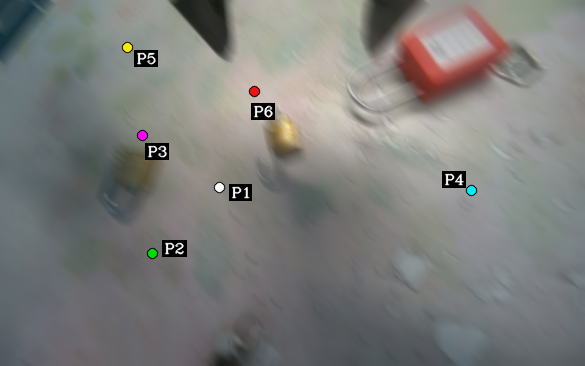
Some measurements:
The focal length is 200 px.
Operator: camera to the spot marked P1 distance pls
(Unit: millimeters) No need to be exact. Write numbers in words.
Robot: one hundred fifty-seven millimetres
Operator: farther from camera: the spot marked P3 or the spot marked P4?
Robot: the spot marked P3
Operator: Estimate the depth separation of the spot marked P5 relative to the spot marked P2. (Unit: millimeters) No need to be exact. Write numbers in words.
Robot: eighty-six millimetres
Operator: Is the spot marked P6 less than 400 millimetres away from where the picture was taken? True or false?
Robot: true
